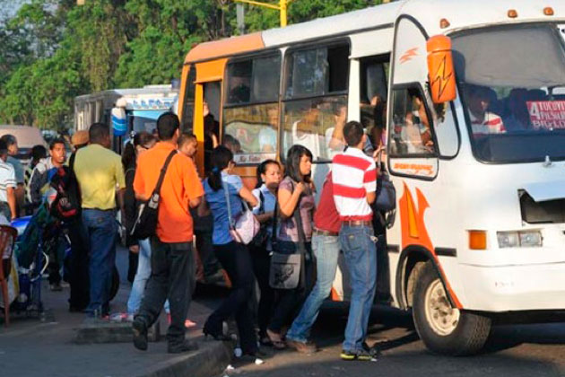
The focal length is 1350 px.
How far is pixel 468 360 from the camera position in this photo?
35.5 ft

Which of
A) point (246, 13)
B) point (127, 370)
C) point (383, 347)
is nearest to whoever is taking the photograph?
point (127, 370)

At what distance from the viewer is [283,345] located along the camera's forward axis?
38.2 feet

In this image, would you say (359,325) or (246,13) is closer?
(359,325)

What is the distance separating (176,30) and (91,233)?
43.6 metres

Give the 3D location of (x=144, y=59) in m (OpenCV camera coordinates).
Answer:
(-5.72, -5.35, 56.06)

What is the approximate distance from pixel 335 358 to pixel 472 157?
2.16m

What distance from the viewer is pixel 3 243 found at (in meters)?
11.9

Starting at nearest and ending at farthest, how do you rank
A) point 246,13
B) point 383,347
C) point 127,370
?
point 127,370 < point 383,347 < point 246,13

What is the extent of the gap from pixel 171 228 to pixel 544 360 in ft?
10.6

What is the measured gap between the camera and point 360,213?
427 inches

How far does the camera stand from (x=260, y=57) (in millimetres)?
14398

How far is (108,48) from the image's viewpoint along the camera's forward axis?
61.3 meters

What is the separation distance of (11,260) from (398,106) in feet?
12.5

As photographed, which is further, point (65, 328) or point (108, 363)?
point (65, 328)

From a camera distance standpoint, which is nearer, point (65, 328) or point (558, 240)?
point (558, 240)

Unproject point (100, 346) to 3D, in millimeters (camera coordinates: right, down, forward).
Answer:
(-1488, 1297, 11047)

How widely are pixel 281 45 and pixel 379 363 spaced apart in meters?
4.28

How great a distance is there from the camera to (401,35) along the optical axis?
11.4m

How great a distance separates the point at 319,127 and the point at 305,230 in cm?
184

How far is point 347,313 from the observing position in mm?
14336

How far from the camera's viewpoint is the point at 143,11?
185 ft

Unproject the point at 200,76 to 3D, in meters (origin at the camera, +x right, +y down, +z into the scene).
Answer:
(-0.98, -1.33, 16.06)
